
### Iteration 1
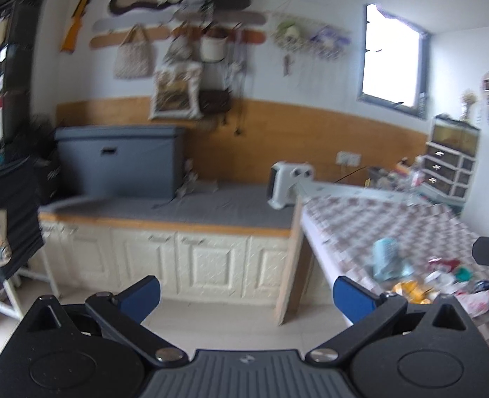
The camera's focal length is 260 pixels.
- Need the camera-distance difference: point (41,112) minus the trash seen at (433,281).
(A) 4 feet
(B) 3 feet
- B
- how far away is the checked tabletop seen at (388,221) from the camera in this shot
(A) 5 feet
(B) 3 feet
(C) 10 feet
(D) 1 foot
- B

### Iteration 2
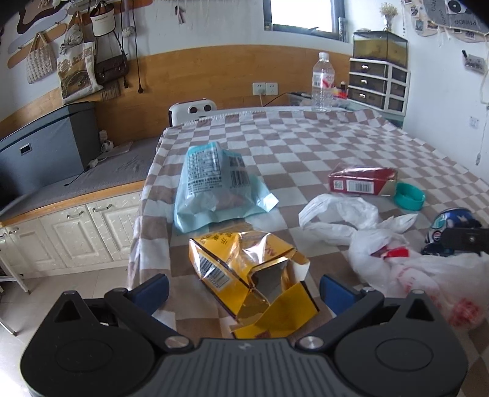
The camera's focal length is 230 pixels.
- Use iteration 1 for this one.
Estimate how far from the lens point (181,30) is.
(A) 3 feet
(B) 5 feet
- B
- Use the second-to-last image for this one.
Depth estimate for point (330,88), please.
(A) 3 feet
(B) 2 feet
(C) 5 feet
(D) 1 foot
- C
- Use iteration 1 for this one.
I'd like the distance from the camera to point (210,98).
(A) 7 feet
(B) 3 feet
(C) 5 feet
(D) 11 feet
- C
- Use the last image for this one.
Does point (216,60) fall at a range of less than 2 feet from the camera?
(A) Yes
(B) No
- B
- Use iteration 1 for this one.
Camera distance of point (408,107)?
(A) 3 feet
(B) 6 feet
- B
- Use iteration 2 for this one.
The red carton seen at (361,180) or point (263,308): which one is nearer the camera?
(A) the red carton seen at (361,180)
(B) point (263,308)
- B
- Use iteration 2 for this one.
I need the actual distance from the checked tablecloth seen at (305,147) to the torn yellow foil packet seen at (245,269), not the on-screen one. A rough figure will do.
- 1 foot
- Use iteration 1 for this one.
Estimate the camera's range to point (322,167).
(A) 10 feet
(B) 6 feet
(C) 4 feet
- B
